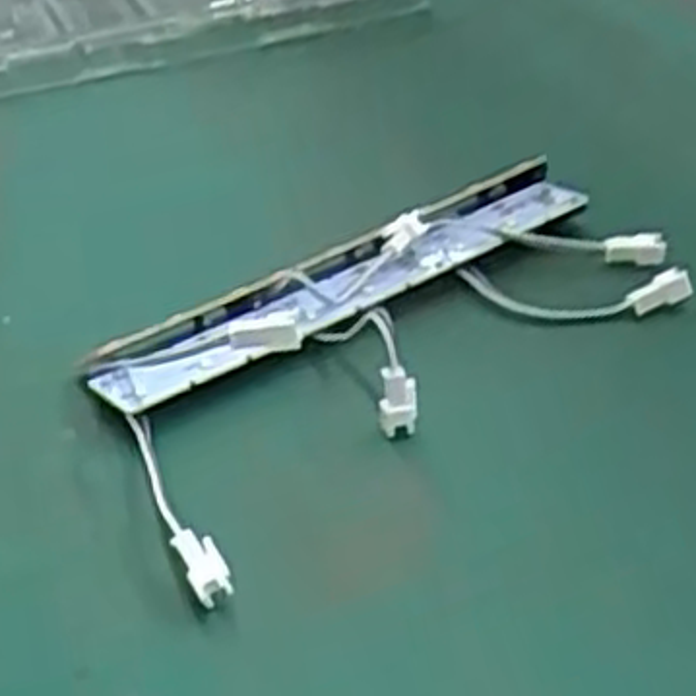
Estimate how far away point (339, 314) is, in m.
0.400
